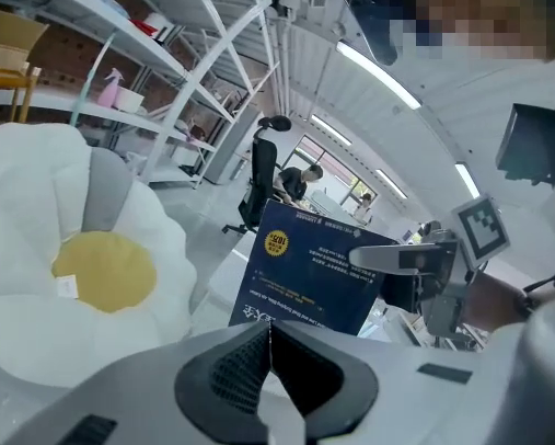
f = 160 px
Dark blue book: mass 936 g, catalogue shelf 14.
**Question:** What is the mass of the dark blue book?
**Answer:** 936 g

**Question:** Estimate the distance between the camera and the book located at (313, 278). No need to be exact.
**Answer:** About 198 mm.

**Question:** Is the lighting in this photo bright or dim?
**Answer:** Bright indoor lighting

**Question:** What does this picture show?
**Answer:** A tilted wide-angle view of a bright indoor workspace shows a dark blue book near a gripper, a white flower-shaped cushion with a yellow centre, metal shelves and people in the background.

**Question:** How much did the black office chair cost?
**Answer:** The photo doesn't show what the chair cost, so I can't tell.

**Question:** I'm wondering how far the book located at (313, 278) is from the surface at (209, 169). No need to be exact.
**Answer:** About 3020 mm.

**Question:** Report the depth value at the surface at (227, 200). No need to be exact.
**Answer:** About 2549 mm.

**Question:** Please report the distance between the lens and the surface at (316, 192). No need to be exact.
**Answer:** About 3312 mm.

